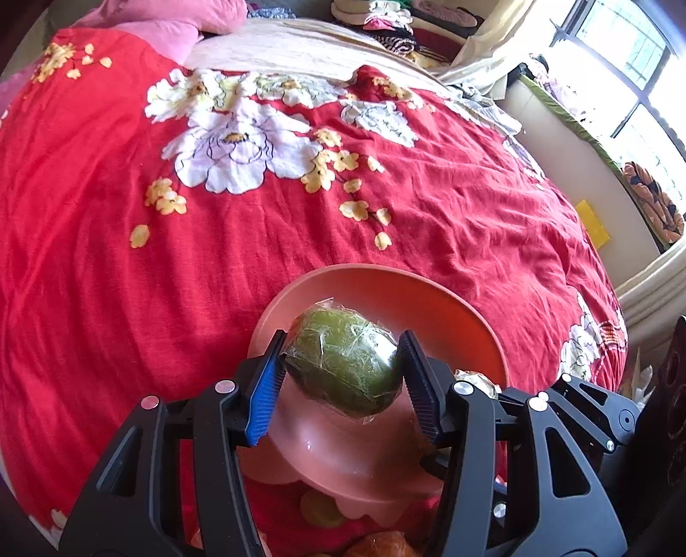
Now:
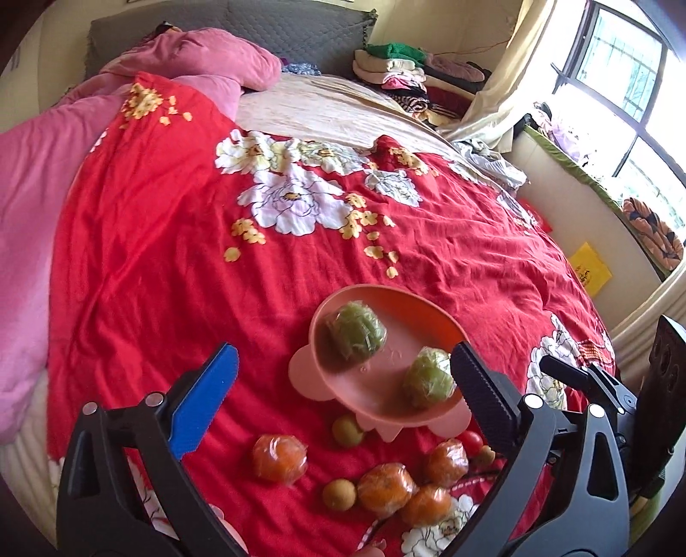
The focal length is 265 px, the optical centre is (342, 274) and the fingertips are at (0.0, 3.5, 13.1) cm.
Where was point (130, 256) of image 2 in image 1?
[33, 257]
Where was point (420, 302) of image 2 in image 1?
[427, 287]
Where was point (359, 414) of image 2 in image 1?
[341, 498]
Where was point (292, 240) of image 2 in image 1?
[227, 200]
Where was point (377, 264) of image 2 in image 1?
[359, 228]
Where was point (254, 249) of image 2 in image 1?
[169, 223]
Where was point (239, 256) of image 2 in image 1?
[148, 237]
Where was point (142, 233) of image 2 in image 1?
[45, 222]
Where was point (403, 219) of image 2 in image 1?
[395, 161]
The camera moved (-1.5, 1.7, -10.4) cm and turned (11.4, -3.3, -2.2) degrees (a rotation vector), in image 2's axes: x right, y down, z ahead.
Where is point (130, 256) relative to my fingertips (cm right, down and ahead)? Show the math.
In image 1: (33, 257)
Lens distortion: too large to triangulate
Estimated depth ≈ 21.2 cm
Right of the camera ≈ -22.3 cm
Down from the camera ≈ -1.9 cm
Offset = (right, down, depth) - fingertips = (-22.3, -1.9, 21.2) - (0.0, 3.5, 13.1) = (-22.3, -5.4, 8.1) cm
Between the fingers? no
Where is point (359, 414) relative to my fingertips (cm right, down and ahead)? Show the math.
In image 1: (341, 498)
Lens distortion: too large to triangulate
Estimated depth ≈ 17.6 cm
Right of the camera ≈ 1.3 cm
Down from the camera ≈ 10.4 cm
Offset = (right, down, depth) - fingertips = (1.3, 10.4, 17.6) - (0.0, 3.5, 13.1) = (1.3, 6.9, 4.5) cm
Between the fingers? no
